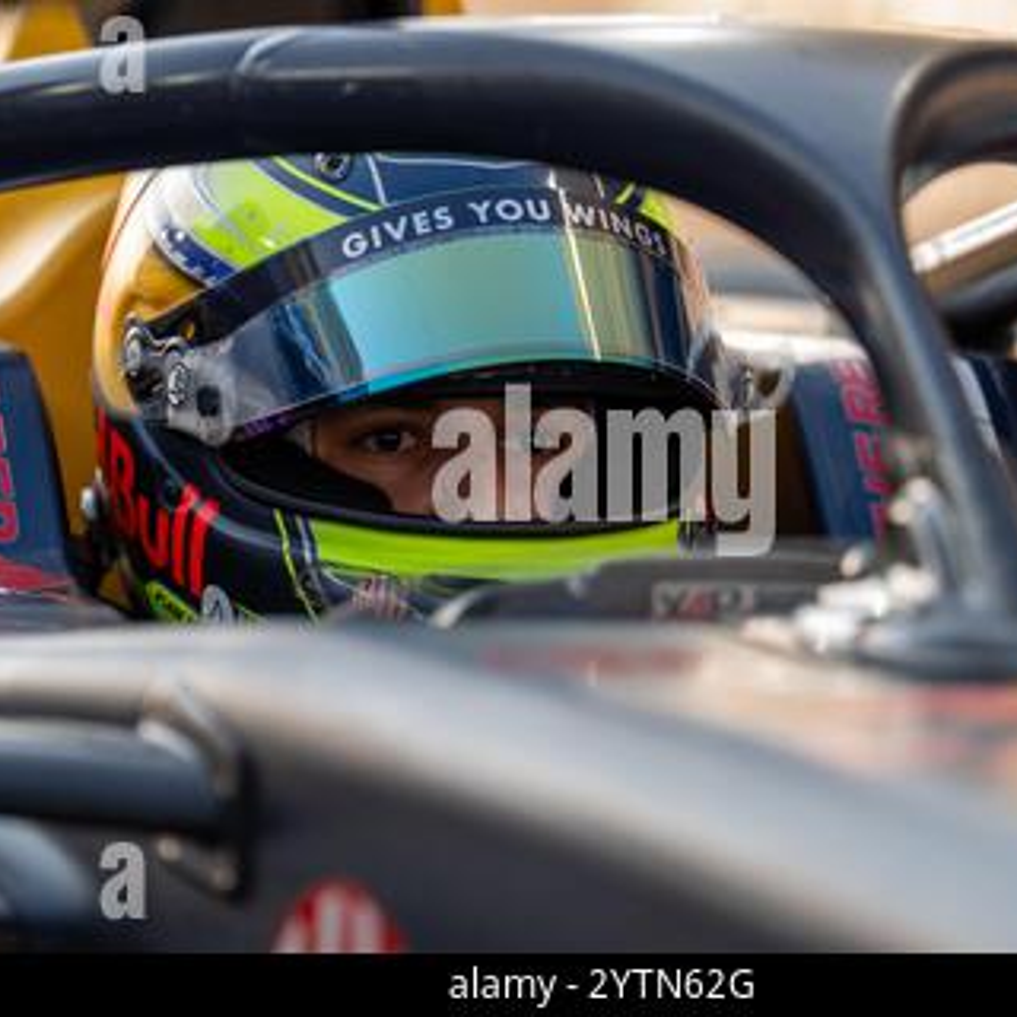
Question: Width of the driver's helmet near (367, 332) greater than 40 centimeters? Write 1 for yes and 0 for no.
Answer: 0

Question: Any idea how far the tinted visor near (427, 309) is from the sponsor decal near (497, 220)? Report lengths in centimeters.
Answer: 5.8

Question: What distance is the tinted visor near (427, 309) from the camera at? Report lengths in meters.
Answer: 1.981

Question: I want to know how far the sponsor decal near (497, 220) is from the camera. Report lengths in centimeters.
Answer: 201.1

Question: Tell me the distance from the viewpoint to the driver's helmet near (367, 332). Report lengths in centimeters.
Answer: 198.2

